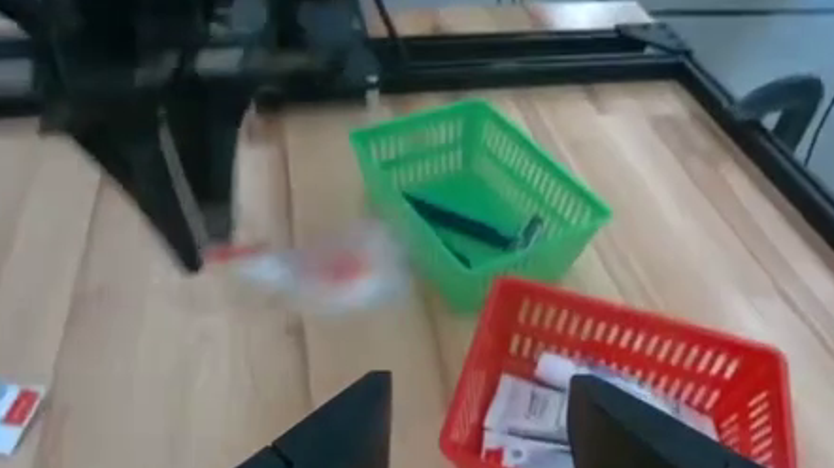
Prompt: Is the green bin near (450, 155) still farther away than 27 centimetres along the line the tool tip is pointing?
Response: Yep

